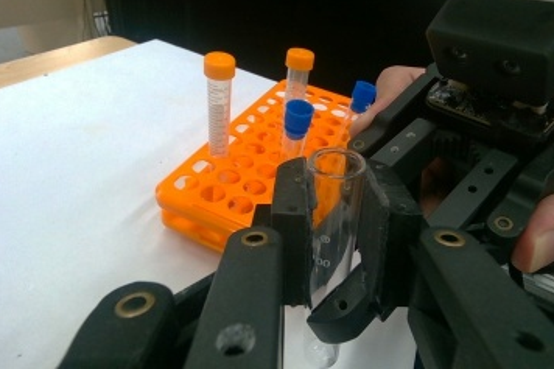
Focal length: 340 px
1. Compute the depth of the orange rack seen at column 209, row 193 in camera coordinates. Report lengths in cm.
Looks like 25.0cm.
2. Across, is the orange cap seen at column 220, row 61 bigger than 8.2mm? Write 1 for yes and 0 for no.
1
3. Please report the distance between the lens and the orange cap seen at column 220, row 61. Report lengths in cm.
Estimated at 22.3cm.
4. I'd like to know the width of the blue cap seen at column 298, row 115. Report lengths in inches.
I'd say 0.5in.
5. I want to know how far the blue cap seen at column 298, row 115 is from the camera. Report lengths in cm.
I'd estimate 18.8cm.
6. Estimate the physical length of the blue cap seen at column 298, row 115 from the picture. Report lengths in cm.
2.1cm end to end.
